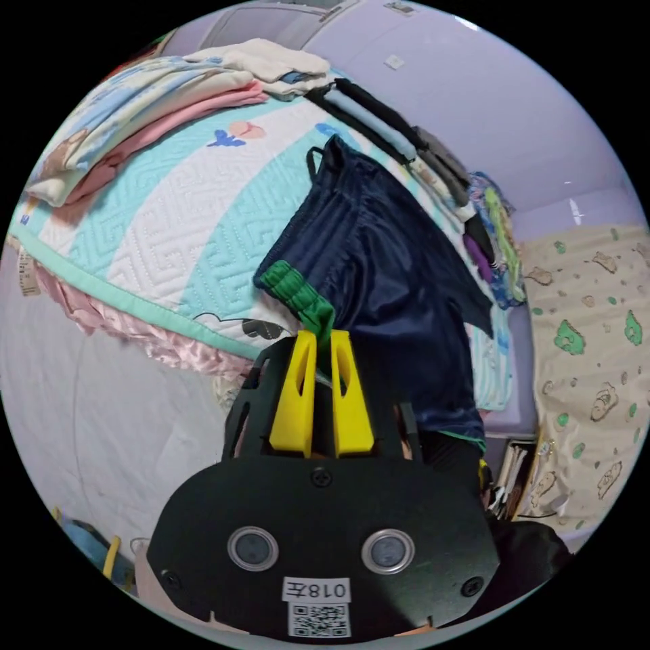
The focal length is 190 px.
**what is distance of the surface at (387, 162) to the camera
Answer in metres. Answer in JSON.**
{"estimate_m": 0.447}

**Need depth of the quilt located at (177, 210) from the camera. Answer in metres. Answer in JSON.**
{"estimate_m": 0.136}

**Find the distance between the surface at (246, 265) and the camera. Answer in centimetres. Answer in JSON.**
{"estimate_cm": 18.6}

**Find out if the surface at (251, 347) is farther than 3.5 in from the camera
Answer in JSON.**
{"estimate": true}

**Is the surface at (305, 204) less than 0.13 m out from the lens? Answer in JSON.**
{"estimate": false}

